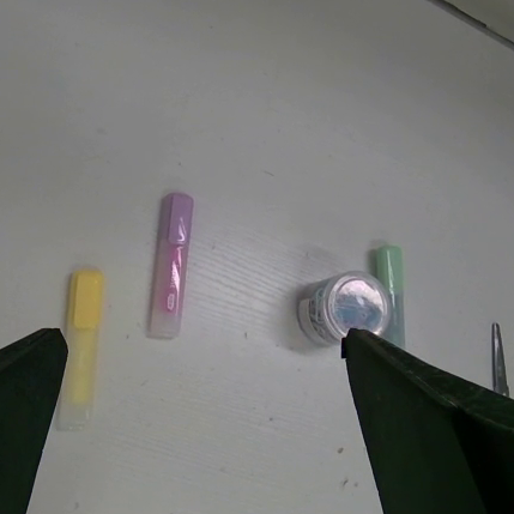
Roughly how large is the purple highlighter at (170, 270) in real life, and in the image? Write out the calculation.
Actual size ≈ 11.8 cm
Opposite edges: (164, 338), (178, 193)
Size in the image = √((178 - 164)² + (338 - 193)²) = 146 px
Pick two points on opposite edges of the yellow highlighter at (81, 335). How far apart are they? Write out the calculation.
Actual size ≈ 11.8 cm
Opposite edges: (72, 429), (89, 269)
Size in the image = √((89 - 72)² + (429 - 269)²) = 161 px
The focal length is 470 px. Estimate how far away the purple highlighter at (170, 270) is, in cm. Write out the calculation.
Depth = focal length × actual size / size in the image = 470 × 11.8 / 146 = 38.0 cm
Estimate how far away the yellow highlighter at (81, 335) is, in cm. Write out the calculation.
Depth = focal length × actual size / size in the image = 470 × 11.8 / 161 = 34.4 cm
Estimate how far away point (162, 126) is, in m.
0.400
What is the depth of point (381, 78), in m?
0.477
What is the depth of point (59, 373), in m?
0.145
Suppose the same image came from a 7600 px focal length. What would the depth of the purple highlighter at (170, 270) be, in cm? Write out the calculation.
Depth = focal length × actual size / size in the image = 7600 × 11.8 / 146 = 614.2 cm
